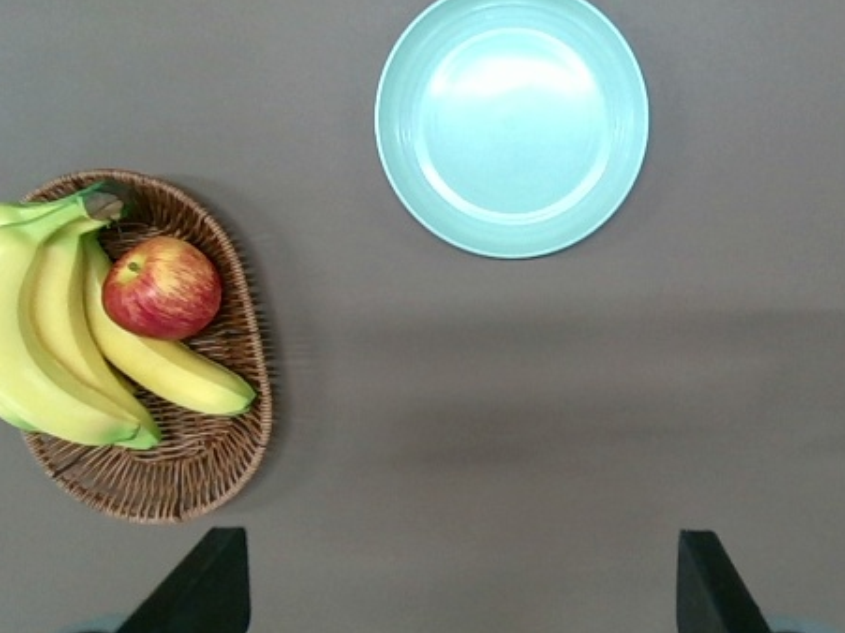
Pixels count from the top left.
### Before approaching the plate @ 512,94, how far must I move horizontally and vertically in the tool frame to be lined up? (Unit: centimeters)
right: 1.0; up: 15.9

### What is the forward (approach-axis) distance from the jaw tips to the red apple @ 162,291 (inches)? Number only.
13.3

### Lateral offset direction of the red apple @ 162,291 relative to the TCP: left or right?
left

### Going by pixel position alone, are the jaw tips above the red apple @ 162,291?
no

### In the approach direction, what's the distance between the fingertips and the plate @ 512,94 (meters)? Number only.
0.389

